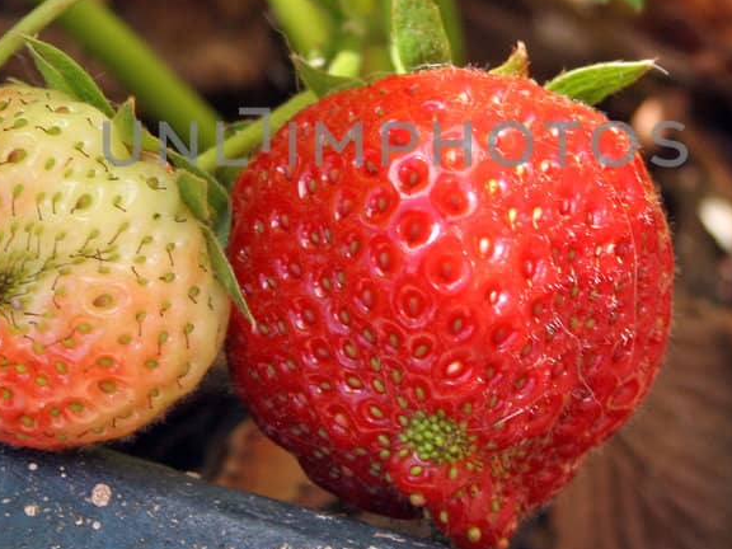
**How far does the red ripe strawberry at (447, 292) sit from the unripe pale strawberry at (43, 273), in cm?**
2.8 cm

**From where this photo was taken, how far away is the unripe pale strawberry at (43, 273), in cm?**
14.4 cm

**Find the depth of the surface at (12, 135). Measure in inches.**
5.7 in

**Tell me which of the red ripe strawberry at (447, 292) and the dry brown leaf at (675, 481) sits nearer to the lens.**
the red ripe strawberry

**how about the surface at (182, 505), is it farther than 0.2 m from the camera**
no

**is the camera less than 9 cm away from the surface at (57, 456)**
no

